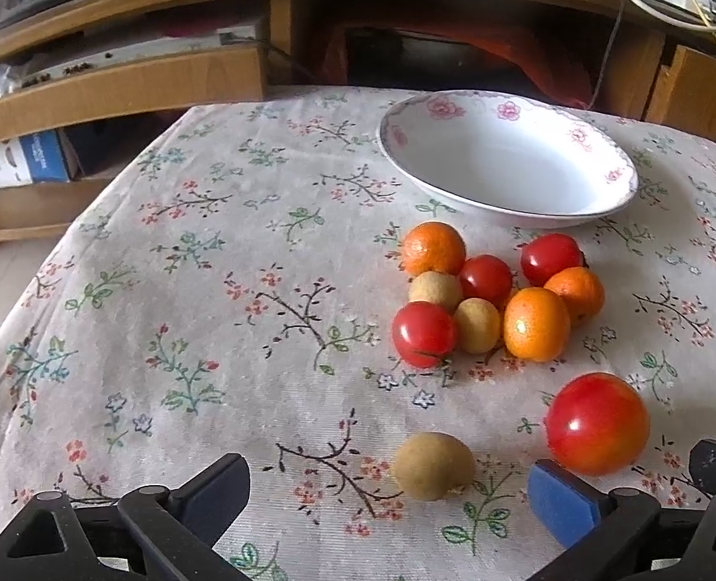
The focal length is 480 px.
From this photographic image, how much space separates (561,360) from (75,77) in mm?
539

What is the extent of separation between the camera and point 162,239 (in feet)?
0.916

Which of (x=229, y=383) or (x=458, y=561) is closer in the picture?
(x=458, y=561)

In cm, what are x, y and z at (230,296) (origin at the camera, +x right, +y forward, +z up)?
(-6.8, 24.6, -0.2)

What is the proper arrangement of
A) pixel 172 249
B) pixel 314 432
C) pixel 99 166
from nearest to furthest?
pixel 314 432 < pixel 172 249 < pixel 99 166

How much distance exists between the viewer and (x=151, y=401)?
0.199 metres

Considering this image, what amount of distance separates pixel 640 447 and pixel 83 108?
0.579m

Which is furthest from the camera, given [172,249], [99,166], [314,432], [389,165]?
[99,166]

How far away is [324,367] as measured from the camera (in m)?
0.217

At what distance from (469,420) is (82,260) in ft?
0.785

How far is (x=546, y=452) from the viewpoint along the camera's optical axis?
7.27 inches

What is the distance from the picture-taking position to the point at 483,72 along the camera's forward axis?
1.681ft

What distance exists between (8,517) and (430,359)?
0.677 ft

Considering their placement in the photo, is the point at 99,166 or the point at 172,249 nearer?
the point at 172,249

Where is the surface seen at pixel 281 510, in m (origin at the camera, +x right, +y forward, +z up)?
(-0.030, 0.165, -0.083)

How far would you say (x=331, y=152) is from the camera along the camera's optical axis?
1.175 feet

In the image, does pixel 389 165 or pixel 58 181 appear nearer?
pixel 389 165

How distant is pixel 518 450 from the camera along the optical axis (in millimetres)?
186

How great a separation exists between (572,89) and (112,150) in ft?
2.214

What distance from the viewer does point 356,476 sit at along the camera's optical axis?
178 mm

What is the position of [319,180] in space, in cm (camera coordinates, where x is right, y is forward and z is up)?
(-2.7, 32.8, 7.8)

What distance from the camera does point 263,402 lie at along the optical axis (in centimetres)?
20.2

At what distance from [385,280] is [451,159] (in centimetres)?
13.4
